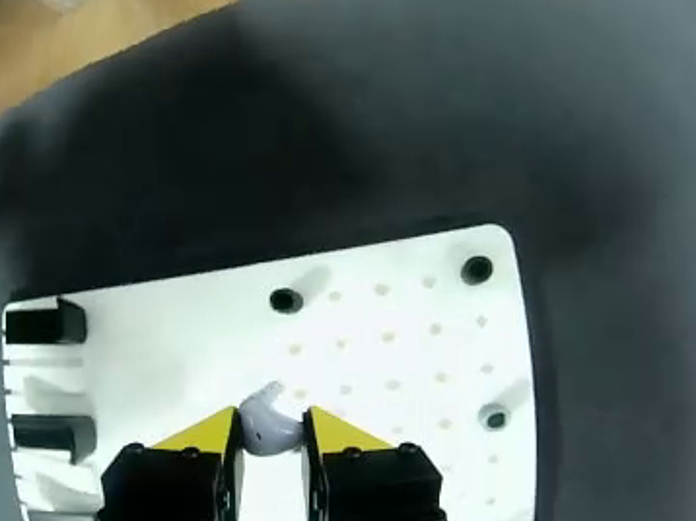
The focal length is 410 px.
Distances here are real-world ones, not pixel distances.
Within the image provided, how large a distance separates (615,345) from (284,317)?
0.156 meters

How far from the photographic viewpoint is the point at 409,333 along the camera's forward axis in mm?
169

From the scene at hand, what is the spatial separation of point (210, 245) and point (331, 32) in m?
0.140

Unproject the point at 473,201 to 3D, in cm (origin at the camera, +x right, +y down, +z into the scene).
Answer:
(5.8, -2.7, 18.3)

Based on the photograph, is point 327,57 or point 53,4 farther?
point 53,4

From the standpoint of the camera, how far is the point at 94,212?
0.212 m

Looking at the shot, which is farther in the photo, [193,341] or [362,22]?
[362,22]

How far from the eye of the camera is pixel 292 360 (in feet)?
0.567

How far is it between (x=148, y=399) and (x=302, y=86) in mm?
182

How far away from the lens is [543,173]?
181 mm

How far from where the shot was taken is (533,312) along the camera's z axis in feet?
0.558

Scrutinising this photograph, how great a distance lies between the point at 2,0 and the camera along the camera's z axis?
159.4cm

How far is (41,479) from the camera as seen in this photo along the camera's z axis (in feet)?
0.570

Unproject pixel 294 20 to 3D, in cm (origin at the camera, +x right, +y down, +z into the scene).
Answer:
(-2.8, -14.6, 21.9)

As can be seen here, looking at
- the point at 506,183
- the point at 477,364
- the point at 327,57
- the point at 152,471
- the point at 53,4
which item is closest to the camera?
the point at 152,471

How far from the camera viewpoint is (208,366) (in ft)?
0.581

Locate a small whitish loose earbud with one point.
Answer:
[265,418]

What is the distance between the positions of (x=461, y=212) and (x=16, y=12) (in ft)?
9.097
